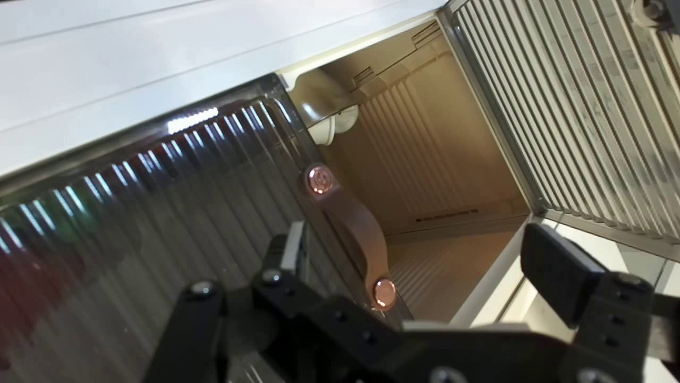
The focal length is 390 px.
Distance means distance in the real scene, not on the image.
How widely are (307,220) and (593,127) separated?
239 mm

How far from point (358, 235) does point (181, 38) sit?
0.139 metres

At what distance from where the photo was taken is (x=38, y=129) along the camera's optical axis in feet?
0.517

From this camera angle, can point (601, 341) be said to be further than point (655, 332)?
No

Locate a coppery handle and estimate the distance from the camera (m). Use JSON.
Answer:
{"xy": [368, 234], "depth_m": 0.223}

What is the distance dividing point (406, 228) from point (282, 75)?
377 millimetres

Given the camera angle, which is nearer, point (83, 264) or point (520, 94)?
point (83, 264)

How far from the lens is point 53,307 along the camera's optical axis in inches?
5.89

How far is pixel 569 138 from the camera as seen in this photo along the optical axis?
321 millimetres

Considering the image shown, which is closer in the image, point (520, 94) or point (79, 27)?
point (79, 27)

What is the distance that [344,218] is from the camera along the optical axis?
0.221 meters

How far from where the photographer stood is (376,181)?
55.8 cm

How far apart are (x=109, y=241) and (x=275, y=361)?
9.9 centimetres

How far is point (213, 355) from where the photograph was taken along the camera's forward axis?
0.085 metres

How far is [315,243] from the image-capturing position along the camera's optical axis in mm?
217

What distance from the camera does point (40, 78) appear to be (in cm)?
16.1

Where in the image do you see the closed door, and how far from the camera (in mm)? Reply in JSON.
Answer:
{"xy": [133, 239], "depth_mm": 170}

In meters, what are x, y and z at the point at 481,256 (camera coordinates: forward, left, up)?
(0.420, -0.153, -0.069)

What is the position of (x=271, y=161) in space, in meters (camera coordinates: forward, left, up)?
(0.214, 0.037, 0.016)
